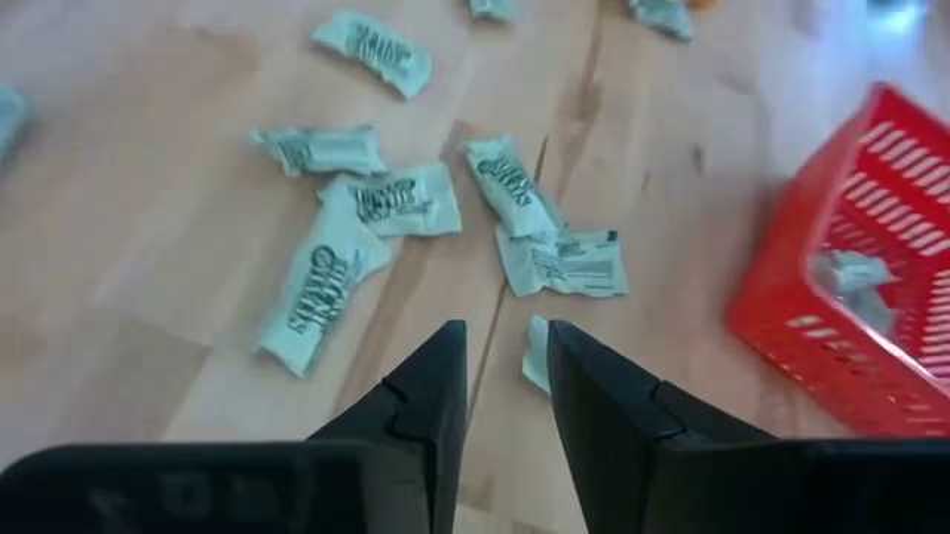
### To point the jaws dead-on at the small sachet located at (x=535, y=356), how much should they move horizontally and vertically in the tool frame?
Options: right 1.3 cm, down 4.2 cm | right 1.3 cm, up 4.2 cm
right 1.3 cm, down 4.2 cm

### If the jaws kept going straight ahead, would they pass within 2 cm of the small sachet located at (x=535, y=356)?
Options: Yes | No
No

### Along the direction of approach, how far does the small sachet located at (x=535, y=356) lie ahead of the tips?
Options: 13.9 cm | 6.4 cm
6.4 cm

